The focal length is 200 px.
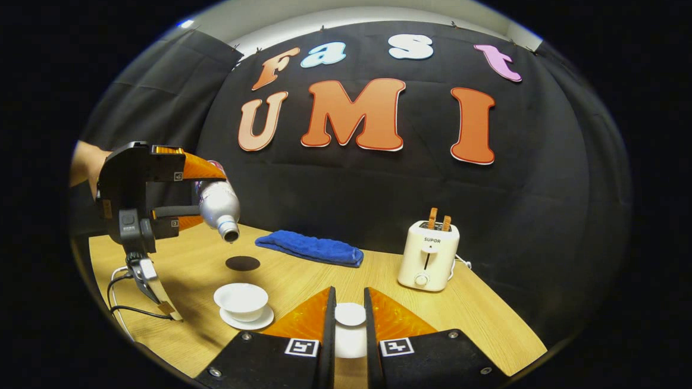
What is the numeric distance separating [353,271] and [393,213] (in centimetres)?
23.7

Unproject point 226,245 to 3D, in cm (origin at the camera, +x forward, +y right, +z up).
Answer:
(51.0, -39.2, -18.4)

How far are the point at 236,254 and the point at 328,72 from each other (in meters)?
0.82

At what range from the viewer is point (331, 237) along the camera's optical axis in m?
0.66

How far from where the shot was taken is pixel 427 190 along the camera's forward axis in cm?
53.1

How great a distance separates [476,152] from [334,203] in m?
0.50

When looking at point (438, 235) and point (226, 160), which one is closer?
point (438, 235)

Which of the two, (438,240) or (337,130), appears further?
(337,130)

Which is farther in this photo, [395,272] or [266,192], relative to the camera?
[266,192]

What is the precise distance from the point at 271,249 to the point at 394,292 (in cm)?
40.8

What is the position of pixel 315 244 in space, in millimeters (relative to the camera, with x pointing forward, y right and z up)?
(604, -103, -188)

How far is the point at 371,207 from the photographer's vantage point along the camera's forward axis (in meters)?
0.60

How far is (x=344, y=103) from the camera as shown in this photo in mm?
594

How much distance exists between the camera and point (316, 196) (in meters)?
0.66

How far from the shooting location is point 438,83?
1.546ft

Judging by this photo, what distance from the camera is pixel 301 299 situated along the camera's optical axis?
311 mm

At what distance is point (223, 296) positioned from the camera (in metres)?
0.19

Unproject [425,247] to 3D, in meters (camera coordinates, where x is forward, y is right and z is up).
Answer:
(0.353, 0.163, -0.121)

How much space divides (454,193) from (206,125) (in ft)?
4.19

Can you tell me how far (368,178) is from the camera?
0.59 meters

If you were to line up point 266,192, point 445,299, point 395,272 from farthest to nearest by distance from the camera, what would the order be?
point 266,192
point 395,272
point 445,299

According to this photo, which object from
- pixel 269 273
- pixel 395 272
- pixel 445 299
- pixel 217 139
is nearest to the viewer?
pixel 445 299

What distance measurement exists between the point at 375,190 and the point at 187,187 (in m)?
0.97
